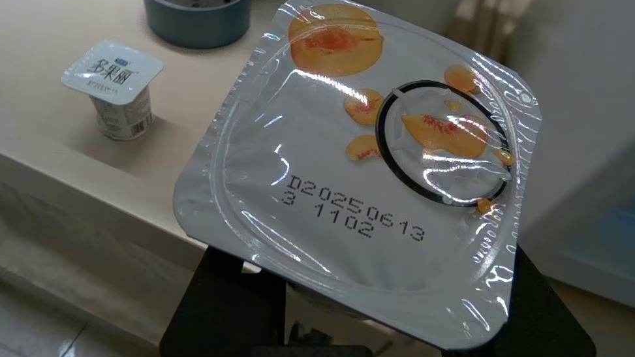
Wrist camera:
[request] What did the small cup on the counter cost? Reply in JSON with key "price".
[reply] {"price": "can't tell from the photo"}
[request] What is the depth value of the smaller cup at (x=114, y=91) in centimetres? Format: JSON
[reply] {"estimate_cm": 34.1}
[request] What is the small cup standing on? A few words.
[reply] A pale, flat countertop
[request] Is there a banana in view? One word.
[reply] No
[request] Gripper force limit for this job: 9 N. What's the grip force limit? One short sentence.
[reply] The grip force limit is 9 N.
